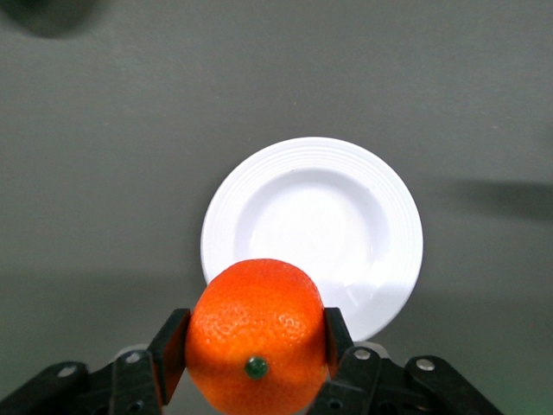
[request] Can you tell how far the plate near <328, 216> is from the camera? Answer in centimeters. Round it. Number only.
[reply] 34
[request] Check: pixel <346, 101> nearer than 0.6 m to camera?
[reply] Yes
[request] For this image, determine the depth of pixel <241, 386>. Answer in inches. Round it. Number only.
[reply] 5
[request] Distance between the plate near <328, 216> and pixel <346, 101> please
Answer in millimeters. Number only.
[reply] 118
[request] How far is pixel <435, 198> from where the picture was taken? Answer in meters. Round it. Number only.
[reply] 0.35
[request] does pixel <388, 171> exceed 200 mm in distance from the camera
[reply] Yes
